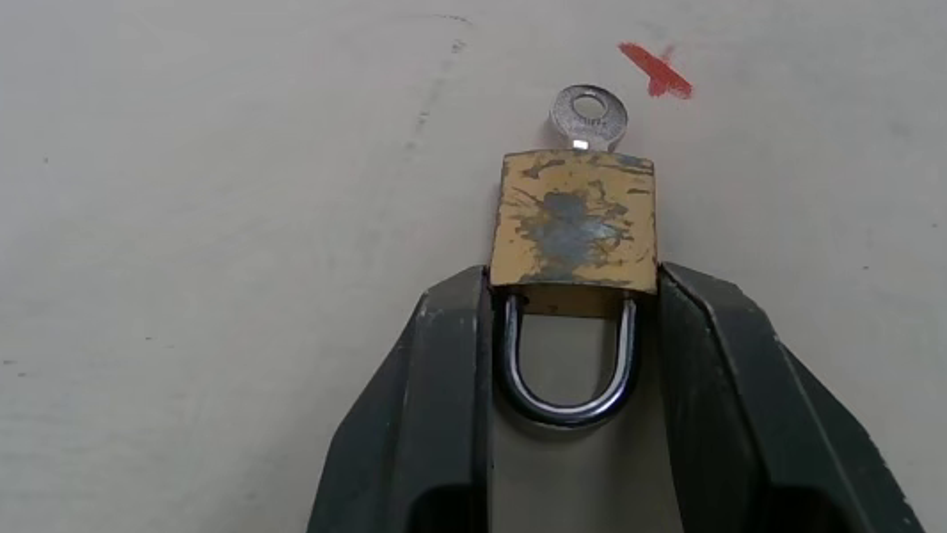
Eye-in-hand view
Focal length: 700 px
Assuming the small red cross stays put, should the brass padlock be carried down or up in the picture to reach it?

up

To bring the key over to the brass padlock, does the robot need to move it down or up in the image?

down

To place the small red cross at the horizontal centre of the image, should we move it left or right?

left

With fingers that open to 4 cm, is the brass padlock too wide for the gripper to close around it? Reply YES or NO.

NO

